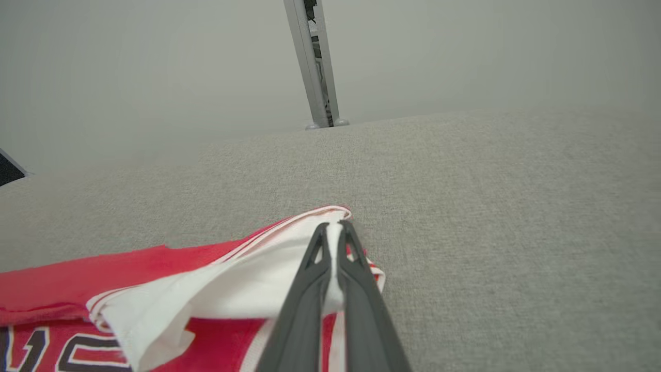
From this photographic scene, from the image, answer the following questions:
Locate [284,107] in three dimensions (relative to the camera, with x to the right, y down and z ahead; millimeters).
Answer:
(-108, -235, 605)

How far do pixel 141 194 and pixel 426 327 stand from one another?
0.992 feet

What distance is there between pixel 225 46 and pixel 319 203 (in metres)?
0.50

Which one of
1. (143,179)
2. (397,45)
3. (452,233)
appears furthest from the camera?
(397,45)

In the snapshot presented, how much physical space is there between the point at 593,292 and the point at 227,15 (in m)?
0.65

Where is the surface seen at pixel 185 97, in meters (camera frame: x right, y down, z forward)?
(-0.342, -0.257, 0.597)

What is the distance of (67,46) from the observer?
52.9 cm

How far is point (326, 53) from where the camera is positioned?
529 mm

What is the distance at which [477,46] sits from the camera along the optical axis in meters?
0.49

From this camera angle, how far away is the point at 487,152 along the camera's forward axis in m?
0.23

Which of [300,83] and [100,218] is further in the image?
[300,83]

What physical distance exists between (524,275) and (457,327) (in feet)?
0.17

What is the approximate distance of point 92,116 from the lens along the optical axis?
2.108ft

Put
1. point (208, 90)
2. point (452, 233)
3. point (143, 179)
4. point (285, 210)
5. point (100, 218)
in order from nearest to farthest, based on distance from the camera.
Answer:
point (452, 233) → point (285, 210) → point (100, 218) → point (143, 179) → point (208, 90)

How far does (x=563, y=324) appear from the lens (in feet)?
0.40

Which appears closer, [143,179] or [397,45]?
[143,179]

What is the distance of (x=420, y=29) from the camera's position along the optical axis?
48.3cm

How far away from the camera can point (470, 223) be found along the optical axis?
175mm

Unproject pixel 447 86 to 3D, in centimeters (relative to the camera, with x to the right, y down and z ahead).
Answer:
(25.6, -26.0, 54.8)

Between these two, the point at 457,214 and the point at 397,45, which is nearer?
the point at 457,214

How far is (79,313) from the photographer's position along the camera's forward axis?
0.16 metres

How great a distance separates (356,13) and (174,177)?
44.5cm

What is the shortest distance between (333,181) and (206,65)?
19.75 inches
